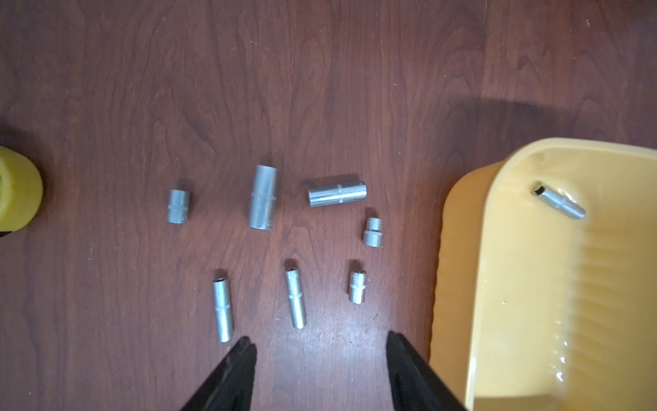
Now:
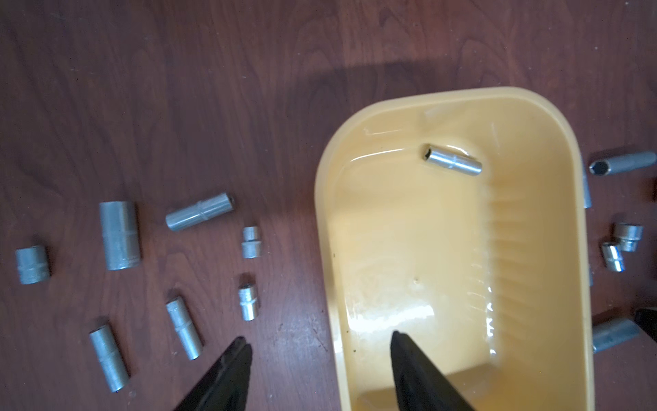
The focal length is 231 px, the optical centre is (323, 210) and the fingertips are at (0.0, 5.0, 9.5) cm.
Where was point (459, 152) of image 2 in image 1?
[566, 195]
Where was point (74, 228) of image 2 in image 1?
[217, 182]
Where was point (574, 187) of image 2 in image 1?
out of view
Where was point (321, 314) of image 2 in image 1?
[414, 314]
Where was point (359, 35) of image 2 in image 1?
[498, 72]
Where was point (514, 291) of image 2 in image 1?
[594, 332]
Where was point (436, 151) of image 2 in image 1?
[549, 190]
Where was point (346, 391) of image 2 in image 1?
[472, 398]
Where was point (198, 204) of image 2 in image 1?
[338, 187]
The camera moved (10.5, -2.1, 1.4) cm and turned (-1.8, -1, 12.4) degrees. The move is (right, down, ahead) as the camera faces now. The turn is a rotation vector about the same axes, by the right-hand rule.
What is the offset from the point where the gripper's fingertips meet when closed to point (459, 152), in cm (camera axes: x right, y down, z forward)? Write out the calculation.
In image 1: (566, 195)
Lens distortion: small
Without the rotation = (566, 195) rotated by (1.8, 1, -12.4) degrees = (566, 134)
Shift in x = 566 - 459 = 107 px
Pixels from centre = 566 - 323 = 243 px
Depth = (focal length · move right - pixels from centre · move ahead) / shift = (231 · 10.5 - 243 · 1.4) / 107 = (2425.5 - 340.2) / 107 = 2085.3 / 107 = 19.5 cm
Right of the camera ≈ 11.5 cm
Down from the camera ≈ -4.6 cm
From the fingertips = (right, down, depth) - fingertips = (11.5, -4.6, 19.5) - (0.0, 5.0, 9.5) = (11.5, -9.6, 10.0) cm
Would closing now pinch that exact spot? no
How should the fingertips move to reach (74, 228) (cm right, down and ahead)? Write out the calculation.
In image 1: (217, 182)
Lens distortion: small
Without the rotation = (217, 182) rotated by (1.8, 1, -12.4) degrees = (217, 198)
Shift in x = 217 - 74 = 143 px
Pixels from centre = 217 - 323 = -106 px
Depth = (focal length · move right - pixels from centre · move ahead) / shift = (231 · 10.5 - (-106) · 1.4) / 143 = (2425.5 - (-148.4)) / 143 = 2573.9 / 143 = 18.0 cm
Right of the camera ≈ -19.6 cm
Down from the camera ≈ 1.3 cm
From the fingertips = (right, down, depth) - fingertips = (-19.6, 1.3, 18.0) - (0.0, 5.0, 9.5) = (-19.6, -3.7, 8.5) cm
Would closing now pinch that exact spot? no
